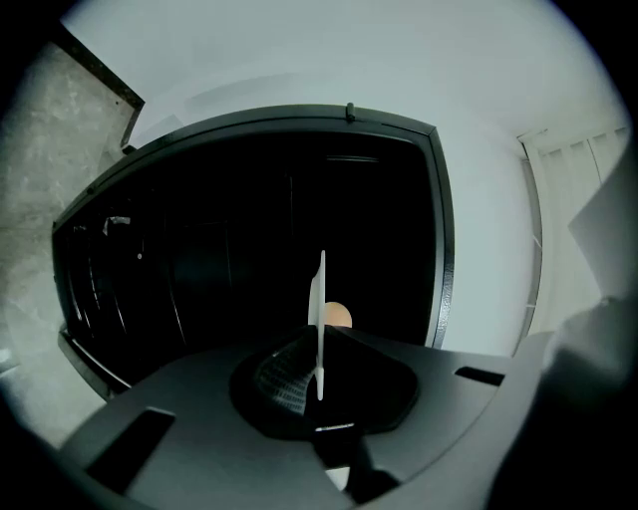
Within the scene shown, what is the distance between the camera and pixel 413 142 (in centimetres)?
12.3

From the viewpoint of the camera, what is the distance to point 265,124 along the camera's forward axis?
11.0cm

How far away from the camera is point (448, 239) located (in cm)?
13.1

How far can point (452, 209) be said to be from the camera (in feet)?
0.423

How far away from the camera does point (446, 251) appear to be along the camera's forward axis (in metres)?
0.132

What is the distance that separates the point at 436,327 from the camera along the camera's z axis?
140 millimetres

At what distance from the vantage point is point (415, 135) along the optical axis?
12.3 cm

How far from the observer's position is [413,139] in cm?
12.3

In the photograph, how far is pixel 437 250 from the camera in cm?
13.2
